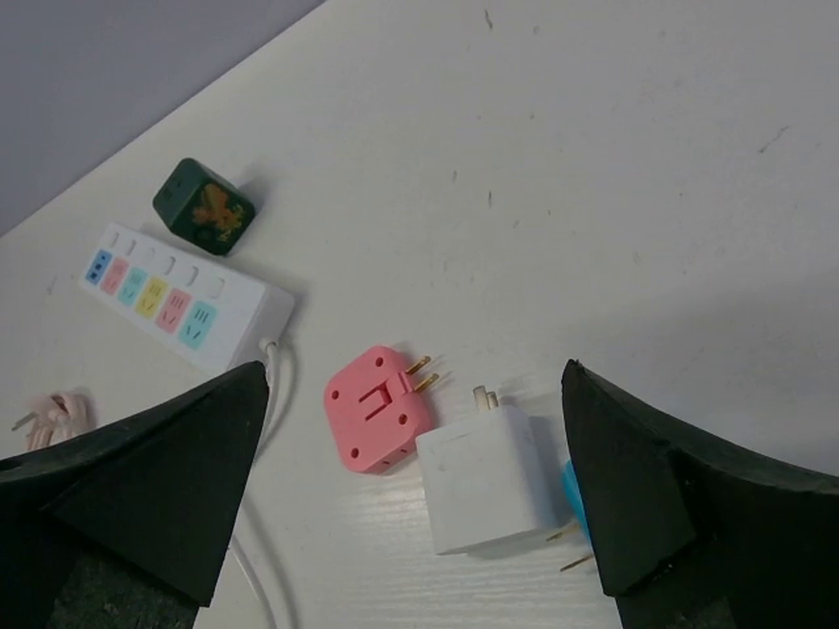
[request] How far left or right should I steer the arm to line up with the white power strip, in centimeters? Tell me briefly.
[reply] Probably 16.0 cm left.
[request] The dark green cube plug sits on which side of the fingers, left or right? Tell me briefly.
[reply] Should be left.
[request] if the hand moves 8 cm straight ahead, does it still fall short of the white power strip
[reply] Yes.
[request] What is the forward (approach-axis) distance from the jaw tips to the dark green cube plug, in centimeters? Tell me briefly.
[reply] 25.1 cm in the pointing direction.
